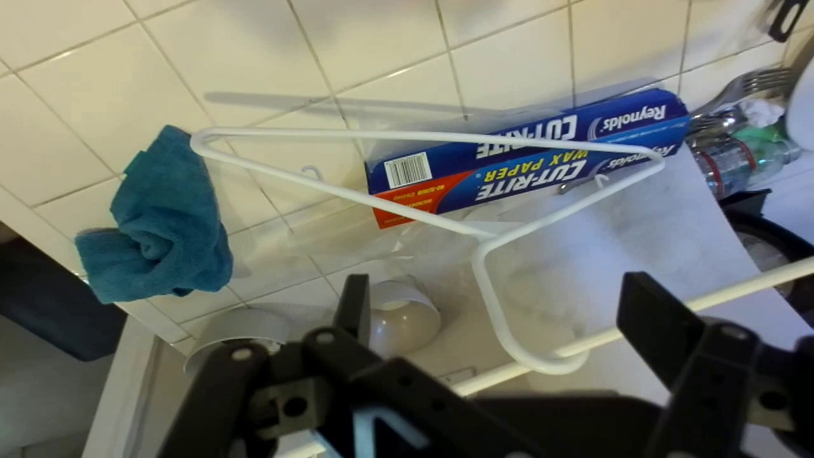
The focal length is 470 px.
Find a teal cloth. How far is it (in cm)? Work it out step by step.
Position in the image: (159, 236)
Endpoints: (74, 243), (217, 201)
Apparent size = √((217 − 74)² + (243 − 201)²) = 149 px
Real size ≈ 15.5 cm
Depth = focal length × real size ÷ apparent size = 470 × 15.5 ÷ 149 = 48.9 cm
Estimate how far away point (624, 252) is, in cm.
47.3
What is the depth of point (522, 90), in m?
0.456
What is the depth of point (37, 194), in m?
0.456
